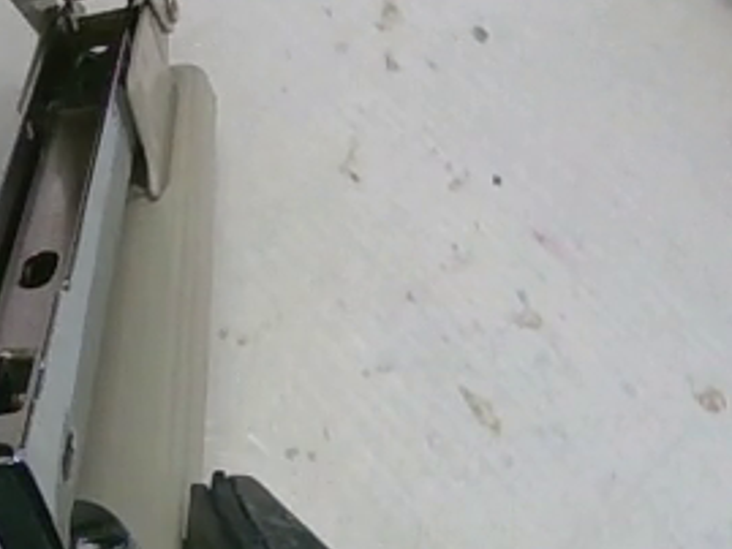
Estimate the camera's range to the surface at (616,131). Answer in millimeters.
274 millimeters
Give me the depth of the surface at (512,107). Answer in millimeters.
272 millimeters
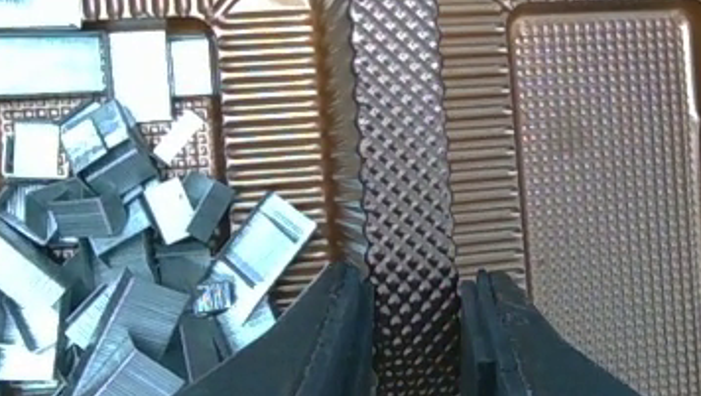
Estimate the camera's range to the surface at (540,16). Answer in millimeters.
182 millimeters
Give me the depth of the surface at (633,379). Answer in millimeters.
191 millimeters
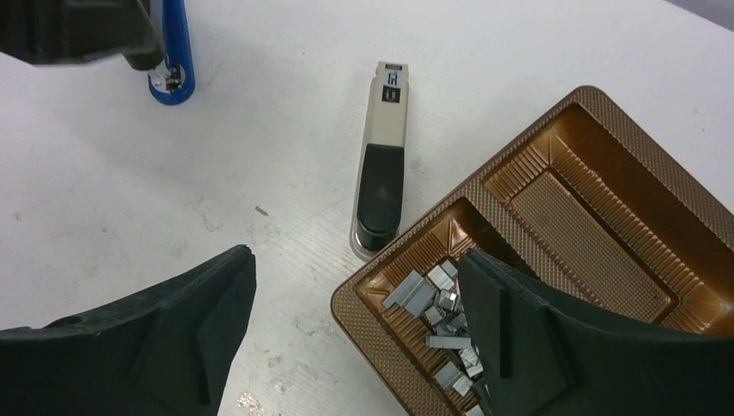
Estimate the camera's range to the surface at (666,321). Answer in millimeters.
271 millimeters
Give me the depth of the surface at (653,56). Answer in millimeters.
330 millimeters
